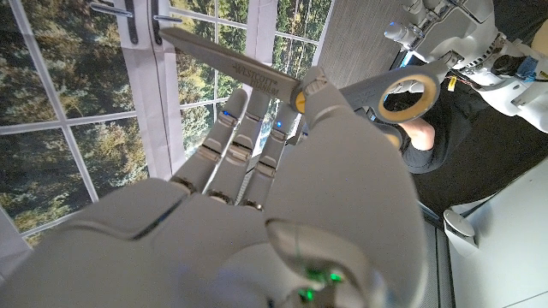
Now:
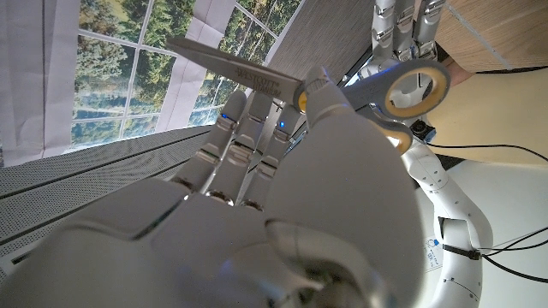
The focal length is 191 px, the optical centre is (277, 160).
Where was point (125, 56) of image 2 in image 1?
[208, 113]
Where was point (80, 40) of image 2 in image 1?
[182, 113]
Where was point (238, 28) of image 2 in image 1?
[282, 52]
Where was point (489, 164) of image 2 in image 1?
out of view
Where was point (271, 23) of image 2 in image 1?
[309, 32]
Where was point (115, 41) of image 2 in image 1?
[200, 104]
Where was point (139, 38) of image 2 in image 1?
[214, 95]
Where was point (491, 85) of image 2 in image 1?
out of view
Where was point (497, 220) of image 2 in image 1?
out of view
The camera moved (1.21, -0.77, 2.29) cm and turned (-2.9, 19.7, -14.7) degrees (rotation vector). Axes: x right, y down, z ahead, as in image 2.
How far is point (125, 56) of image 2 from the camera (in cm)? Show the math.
Match in image 1: (208, 113)
Lens distortion: small, but non-square pixels can throw off triangulation
Depth by eye ≈ 45.7 cm
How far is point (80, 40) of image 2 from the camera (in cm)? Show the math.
Match in image 1: (182, 113)
Lens distortion: small, but non-square pixels can throw off triangulation
Depth by eye ≈ 37.7 cm
